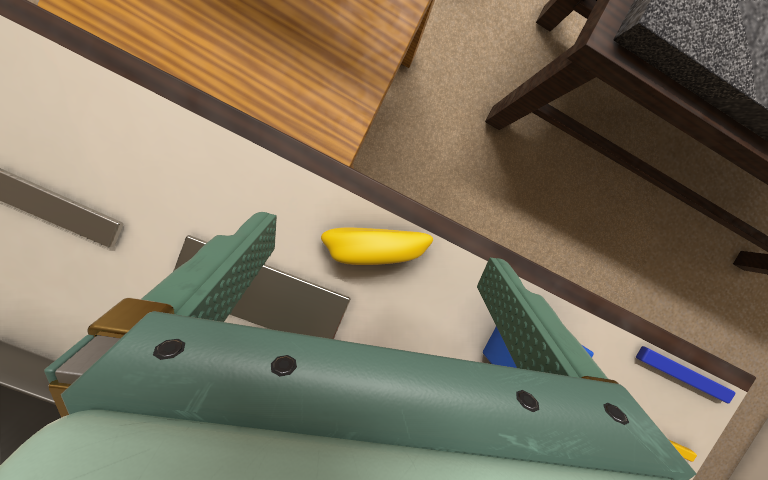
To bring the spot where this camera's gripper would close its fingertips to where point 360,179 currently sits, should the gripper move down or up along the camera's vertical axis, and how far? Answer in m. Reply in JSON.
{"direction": "up", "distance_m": 0.056}

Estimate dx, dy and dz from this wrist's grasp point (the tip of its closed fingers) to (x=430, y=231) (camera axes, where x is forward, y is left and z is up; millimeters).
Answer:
(95, -40, 14)

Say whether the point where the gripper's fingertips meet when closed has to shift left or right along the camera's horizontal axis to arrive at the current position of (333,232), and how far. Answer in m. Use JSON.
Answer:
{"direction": "left", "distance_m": 0.038}

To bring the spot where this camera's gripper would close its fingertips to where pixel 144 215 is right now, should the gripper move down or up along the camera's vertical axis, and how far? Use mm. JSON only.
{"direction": "up", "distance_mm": 26}

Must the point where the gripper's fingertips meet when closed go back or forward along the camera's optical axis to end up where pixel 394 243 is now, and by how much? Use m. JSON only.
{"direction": "forward", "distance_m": 0.060}

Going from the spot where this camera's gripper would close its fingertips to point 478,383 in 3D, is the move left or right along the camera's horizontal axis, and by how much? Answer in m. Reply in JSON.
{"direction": "right", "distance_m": 0.021}

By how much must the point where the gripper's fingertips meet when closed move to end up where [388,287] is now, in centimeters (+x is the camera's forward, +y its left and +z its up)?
(9.8, -0.4, -3.4)

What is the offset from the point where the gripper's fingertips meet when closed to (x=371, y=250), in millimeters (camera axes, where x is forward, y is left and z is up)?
(58, 9, -1)

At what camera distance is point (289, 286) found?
0.238 metres

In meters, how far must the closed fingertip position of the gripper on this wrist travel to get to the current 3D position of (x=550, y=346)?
0.084

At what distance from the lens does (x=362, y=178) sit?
238 mm

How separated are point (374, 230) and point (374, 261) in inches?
0.98

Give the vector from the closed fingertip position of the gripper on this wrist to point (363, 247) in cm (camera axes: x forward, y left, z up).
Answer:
(5.8, 1.5, 0.1)

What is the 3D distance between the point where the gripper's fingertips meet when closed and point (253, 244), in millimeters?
64

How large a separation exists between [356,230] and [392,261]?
0.036 m

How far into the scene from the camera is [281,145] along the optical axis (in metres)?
0.230

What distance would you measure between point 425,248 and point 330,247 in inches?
2.88

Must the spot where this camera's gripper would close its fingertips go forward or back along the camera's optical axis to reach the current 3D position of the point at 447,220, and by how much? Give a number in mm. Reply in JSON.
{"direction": "forward", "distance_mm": 95}

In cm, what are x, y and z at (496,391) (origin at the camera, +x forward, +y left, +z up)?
(6.1, -2.4, -3.2)

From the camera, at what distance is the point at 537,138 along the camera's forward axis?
1.013 metres
